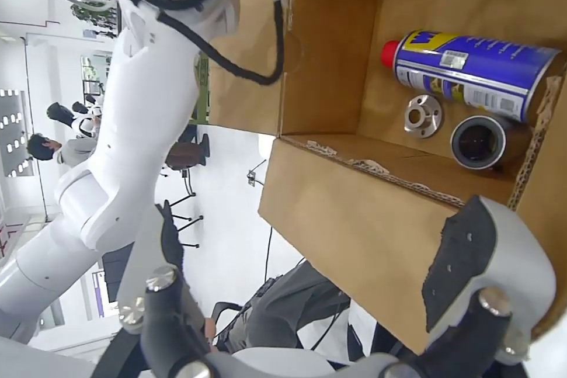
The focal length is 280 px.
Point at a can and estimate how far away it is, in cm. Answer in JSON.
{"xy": [500, 77], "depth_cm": 23.7}
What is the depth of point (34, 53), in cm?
470.2
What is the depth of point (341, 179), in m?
0.297
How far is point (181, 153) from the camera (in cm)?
298.0
